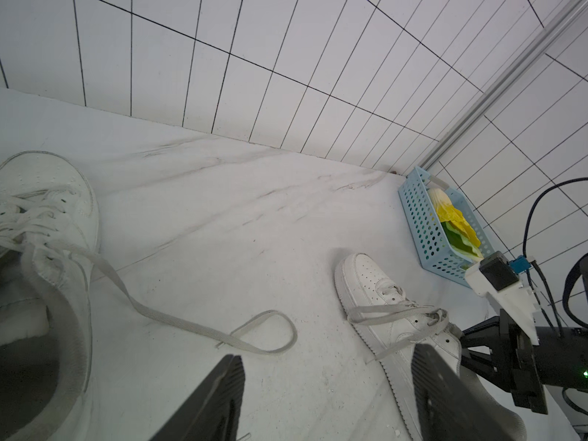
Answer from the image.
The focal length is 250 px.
(1) Is pixel (164, 47) at a shallower depth than pixel (337, 41)?
A) Yes
B) No
Solution: A
(2) Is pixel (230, 336) further away from the camera than pixel (370, 20)?
A) Yes
B) No
Solution: B
(3) What's the camera depth reading for pixel (151, 401)?
A) 6 centimeters
B) 12 centimeters
C) 23 centimeters
Solution: C
(4) Quick one: depth of pixel (417, 358)?
A) 14 centimeters
B) 8 centimeters
C) 5 centimeters
Solution: B
(5) I need the actual distance from pixel (337, 41) to pixel (230, 336), not the on-screen one.
A) 23 centimeters
B) 47 centimeters
C) 33 centimeters
D) 16 centimeters
Solution: B
(6) What is the distance between the camera and pixel (421, 127)?
A) 228 centimeters
B) 36 centimeters
C) 123 centimeters
D) 66 centimeters
Solution: D
